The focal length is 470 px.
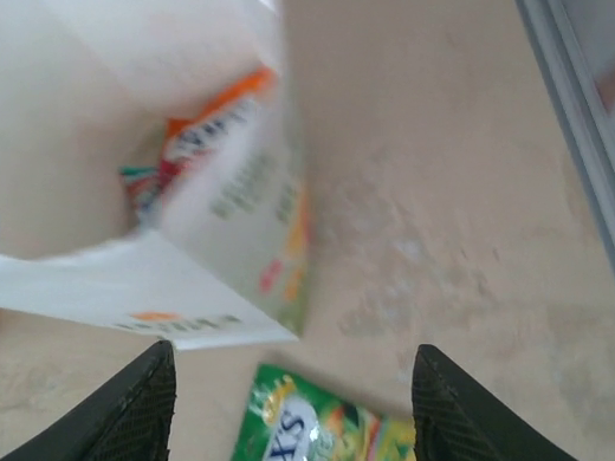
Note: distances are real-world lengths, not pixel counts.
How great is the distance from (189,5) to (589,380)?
0.388 meters

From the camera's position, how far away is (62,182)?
31.8cm

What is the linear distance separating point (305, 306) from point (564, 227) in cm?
22.4

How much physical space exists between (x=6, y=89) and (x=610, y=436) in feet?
1.531

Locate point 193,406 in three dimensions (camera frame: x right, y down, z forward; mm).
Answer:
(-94, 144, 384)

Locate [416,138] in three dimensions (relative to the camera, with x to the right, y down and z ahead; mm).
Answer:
(100, -84, 426)

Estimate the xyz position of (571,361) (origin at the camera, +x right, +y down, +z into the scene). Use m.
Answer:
(0.200, 0.099, 0.363)

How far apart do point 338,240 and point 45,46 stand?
10.28 inches

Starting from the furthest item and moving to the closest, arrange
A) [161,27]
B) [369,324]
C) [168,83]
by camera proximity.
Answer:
[369,324], [168,83], [161,27]

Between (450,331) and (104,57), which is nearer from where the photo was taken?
(104,57)

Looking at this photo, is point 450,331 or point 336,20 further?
point 336,20

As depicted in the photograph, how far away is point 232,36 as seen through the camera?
1.024 feet

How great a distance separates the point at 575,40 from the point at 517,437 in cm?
52.7

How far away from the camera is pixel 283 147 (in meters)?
0.209

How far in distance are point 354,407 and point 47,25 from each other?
0.330 m

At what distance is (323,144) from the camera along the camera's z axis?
1.427 feet

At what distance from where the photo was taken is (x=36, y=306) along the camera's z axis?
8.07 inches

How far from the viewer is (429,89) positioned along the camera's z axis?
438 millimetres

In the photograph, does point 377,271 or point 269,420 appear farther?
point 377,271

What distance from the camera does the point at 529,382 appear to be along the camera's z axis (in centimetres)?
36.2

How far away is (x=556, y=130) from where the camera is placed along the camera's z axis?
414 mm

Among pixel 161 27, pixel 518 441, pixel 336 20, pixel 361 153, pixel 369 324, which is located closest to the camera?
pixel 518 441

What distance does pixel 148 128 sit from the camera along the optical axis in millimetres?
407
